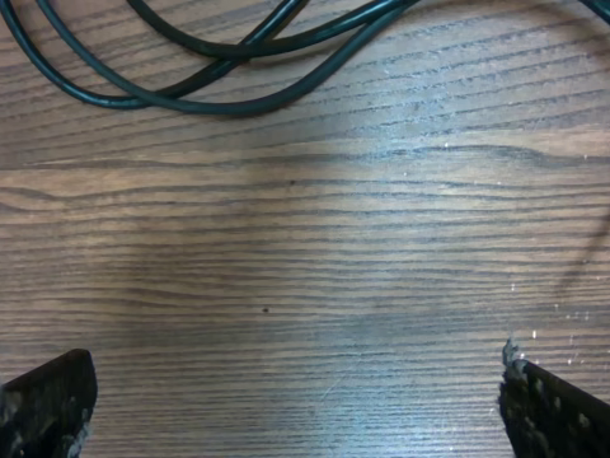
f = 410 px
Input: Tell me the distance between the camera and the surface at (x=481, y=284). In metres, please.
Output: 0.169
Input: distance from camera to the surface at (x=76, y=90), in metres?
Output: 0.164
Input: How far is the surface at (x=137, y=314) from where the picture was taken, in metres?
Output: 0.177
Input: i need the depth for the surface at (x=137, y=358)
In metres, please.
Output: 0.180
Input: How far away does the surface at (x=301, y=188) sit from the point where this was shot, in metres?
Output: 0.167
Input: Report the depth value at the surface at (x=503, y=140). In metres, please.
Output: 0.161
